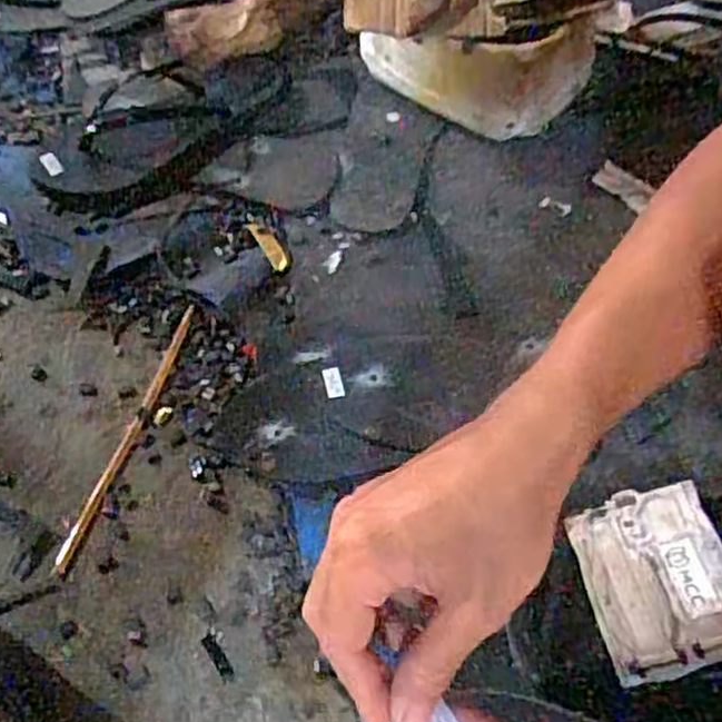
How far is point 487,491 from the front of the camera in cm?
31.3

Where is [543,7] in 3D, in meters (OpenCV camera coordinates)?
(0.124, -0.251, 0.626)

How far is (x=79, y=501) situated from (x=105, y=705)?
0.478 feet

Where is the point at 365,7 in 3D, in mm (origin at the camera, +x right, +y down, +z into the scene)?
(-3, -271, 653)

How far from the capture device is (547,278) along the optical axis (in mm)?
639

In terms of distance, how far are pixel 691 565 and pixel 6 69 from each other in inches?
27.89

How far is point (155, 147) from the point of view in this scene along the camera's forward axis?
0.67 m

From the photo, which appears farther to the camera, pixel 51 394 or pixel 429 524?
pixel 51 394

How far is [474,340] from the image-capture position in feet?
2.00

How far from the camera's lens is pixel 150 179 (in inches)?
26.04

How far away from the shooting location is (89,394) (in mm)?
590

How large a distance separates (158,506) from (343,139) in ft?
1.18

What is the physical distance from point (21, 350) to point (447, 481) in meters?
0.42

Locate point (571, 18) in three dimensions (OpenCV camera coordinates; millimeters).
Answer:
(143, -241, 624)

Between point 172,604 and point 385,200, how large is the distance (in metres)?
0.37

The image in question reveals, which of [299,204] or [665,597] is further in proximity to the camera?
[299,204]

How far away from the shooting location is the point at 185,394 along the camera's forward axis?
1.942 ft

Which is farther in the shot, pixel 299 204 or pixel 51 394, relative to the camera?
pixel 299 204

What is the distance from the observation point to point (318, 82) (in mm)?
739

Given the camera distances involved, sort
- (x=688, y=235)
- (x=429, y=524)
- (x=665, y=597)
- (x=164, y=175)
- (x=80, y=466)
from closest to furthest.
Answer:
(x=429, y=524) → (x=688, y=235) → (x=665, y=597) → (x=80, y=466) → (x=164, y=175)

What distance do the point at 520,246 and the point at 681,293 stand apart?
30.8 cm

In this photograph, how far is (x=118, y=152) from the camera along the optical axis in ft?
2.16

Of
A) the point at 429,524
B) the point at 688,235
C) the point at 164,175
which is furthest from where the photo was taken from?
the point at 164,175
